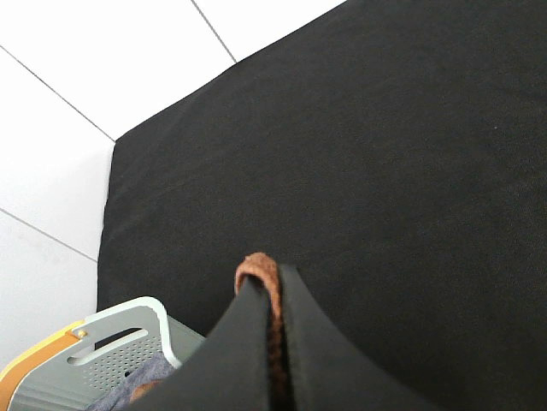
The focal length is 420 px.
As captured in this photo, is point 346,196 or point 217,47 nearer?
point 346,196

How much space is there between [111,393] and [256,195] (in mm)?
365

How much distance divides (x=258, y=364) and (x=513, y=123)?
611 mm

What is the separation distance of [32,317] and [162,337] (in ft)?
1.243

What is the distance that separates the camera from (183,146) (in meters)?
0.949

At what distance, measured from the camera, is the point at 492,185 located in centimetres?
54.0

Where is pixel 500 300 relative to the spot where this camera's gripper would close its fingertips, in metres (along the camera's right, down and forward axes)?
(0.249, 0.092, 0.342)

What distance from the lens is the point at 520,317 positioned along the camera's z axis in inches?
17.56

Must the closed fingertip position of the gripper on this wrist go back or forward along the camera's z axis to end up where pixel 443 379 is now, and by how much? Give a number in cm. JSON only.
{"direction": "forward", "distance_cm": 32.8}

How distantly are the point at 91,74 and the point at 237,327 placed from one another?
1053 millimetres

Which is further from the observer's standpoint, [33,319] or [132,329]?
[33,319]

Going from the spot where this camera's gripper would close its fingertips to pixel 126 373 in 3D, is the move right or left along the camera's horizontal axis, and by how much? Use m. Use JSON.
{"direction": "left", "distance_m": 0.196}

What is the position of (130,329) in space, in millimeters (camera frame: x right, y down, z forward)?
(-183, 184, 549)

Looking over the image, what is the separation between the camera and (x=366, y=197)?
62.6 centimetres

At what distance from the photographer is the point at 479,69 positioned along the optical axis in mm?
655

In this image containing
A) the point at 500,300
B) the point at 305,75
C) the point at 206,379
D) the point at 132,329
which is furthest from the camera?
the point at 305,75

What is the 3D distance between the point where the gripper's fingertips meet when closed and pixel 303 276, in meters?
0.495

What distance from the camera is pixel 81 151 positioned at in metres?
1.013

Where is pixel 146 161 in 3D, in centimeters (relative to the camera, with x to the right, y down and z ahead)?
(-29.4, -6.0, 99.2)

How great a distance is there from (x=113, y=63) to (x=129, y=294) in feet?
1.787

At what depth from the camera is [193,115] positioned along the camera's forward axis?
100.2 cm

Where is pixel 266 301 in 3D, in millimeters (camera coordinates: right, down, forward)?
(-1, 26, 96)

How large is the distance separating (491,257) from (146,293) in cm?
54.8

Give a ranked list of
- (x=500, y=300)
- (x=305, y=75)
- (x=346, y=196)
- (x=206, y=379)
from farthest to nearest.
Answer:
1. (x=305, y=75)
2. (x=346, y=196)
3. (x=500, y=300)
4. (x=206, y=379)

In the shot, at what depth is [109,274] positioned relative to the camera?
825 mm

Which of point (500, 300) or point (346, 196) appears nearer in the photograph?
point (500, 300)

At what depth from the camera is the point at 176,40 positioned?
3.188 ft
